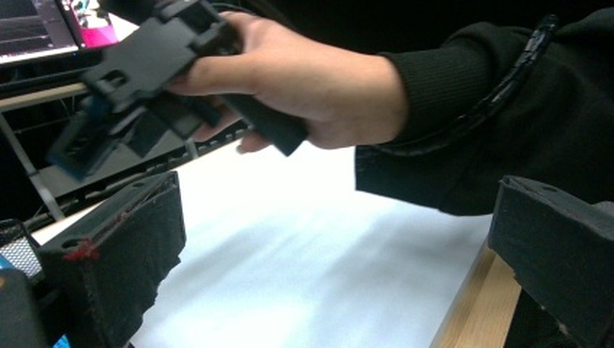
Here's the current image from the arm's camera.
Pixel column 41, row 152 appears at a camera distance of 161.5 cm.
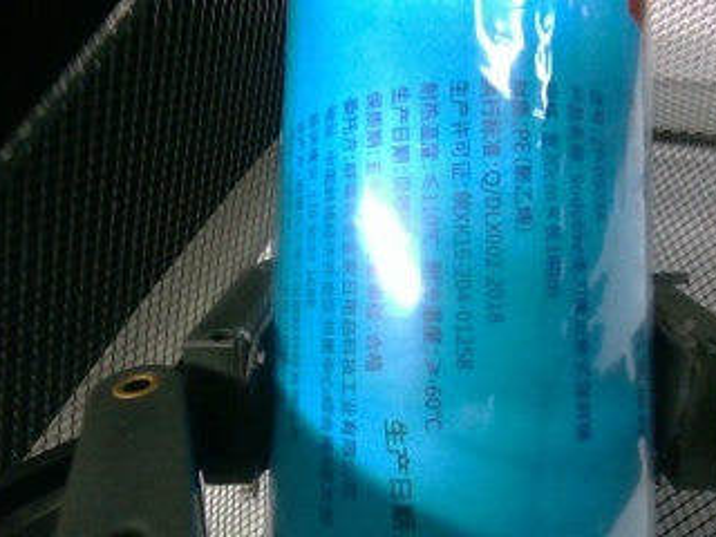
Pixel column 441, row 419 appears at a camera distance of 5.5 cm.
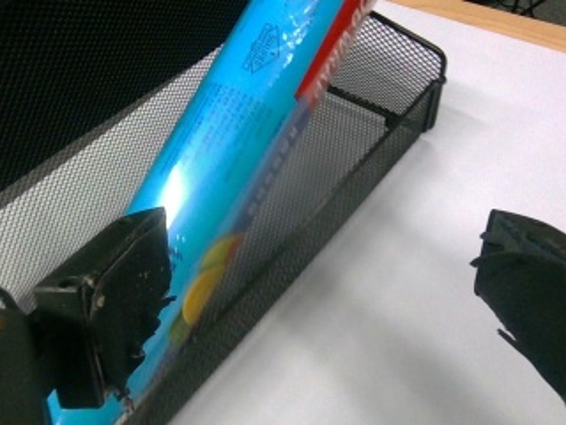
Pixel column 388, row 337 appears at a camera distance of 22.0 cm.
